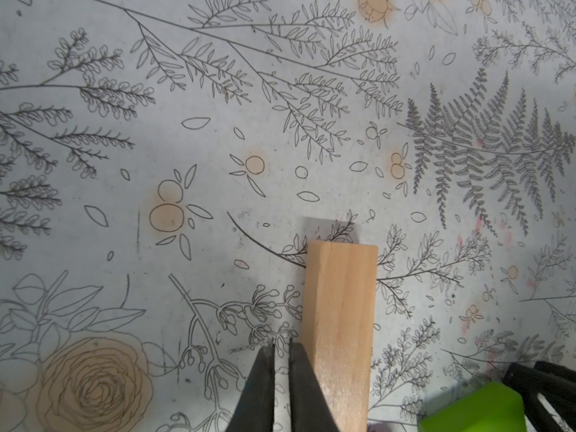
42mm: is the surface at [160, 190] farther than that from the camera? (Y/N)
Y.
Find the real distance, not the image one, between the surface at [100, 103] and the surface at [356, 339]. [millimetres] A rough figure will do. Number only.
135
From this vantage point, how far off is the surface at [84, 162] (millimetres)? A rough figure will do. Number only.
86
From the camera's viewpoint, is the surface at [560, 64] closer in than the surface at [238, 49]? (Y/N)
N.
